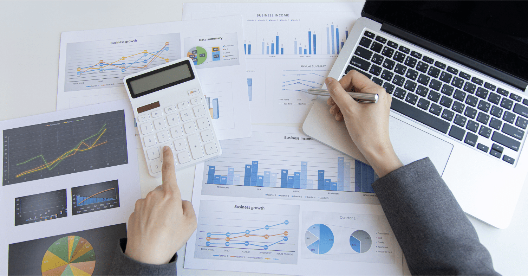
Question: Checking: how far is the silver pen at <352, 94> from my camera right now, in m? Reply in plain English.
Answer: The depth of the silver pen at <352, 94> is 0.499 m.

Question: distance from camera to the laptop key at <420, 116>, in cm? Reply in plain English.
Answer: The laptop key at <420, 116> sits 51.4 cm from the camera.

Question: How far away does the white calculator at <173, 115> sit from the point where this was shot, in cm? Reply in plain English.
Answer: Looking through the camera, the white calculator at <173, 115> is about 53.8 cm away.

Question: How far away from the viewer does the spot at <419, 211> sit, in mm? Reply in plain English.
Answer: The range from the camera to the spot at <419, 211> is 460 mm.

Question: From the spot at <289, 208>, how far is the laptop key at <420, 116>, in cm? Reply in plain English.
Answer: The vector from the spot at <289, 208> to the laptop key at <420, 116> has a length of 24.7 cm.

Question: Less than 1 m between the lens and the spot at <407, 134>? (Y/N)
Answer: Y

